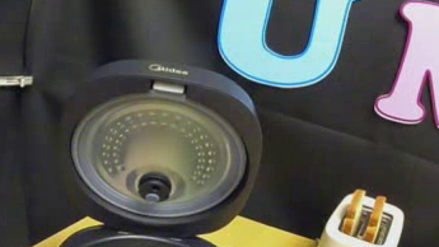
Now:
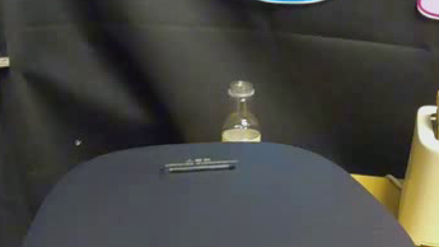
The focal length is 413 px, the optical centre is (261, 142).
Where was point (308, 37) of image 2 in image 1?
[278, 115]
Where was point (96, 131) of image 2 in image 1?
hidden
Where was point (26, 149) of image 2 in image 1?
[31, 156]
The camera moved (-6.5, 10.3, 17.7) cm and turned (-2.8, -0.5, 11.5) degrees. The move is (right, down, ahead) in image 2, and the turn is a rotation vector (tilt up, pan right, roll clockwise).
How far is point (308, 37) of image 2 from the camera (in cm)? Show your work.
In image 1: (278, 115)
Lens distortion: too large to triangulate
Estimated depth ≈ 74.7 cm
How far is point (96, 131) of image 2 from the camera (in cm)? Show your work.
In image 1: hidden, so can't triangulate
Estimated depth ≈ 88.1 cm
